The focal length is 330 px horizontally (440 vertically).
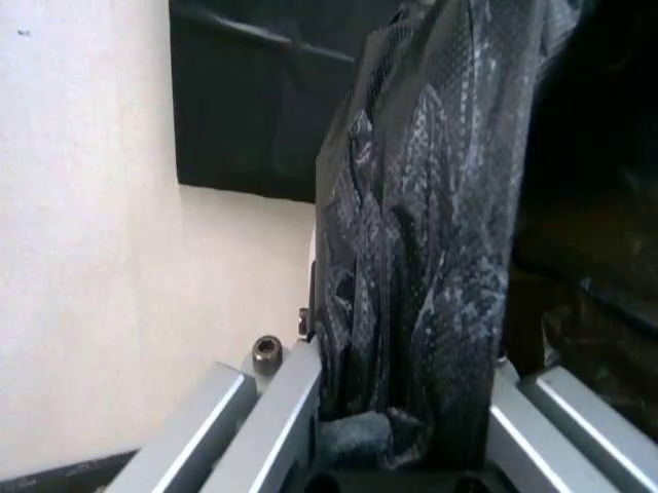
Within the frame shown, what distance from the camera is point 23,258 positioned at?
33.3cm

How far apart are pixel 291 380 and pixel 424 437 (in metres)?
0.031

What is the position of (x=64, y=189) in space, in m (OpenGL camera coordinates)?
(-0.255, 0.043, -0.317)

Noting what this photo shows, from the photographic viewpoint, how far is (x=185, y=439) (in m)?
0.065

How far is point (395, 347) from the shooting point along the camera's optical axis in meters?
0.073

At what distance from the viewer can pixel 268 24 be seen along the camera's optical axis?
0.285 metres

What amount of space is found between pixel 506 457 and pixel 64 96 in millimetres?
368

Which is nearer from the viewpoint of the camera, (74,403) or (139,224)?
(139,224)

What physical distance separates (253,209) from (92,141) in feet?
0.538

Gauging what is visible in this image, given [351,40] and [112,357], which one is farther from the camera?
[112,357]

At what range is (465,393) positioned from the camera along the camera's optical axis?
0.069m

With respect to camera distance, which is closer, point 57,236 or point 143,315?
point 57,236

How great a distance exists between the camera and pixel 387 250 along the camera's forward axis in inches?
2.76

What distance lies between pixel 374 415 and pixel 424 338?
0.021 meters

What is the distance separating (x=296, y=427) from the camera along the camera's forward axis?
0.233 feet

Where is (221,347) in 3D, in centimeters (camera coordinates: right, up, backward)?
(-15.3, -10.6, -47.6)

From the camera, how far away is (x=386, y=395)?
7.7cm

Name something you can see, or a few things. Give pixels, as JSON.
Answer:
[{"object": "film", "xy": [432, 235]}]
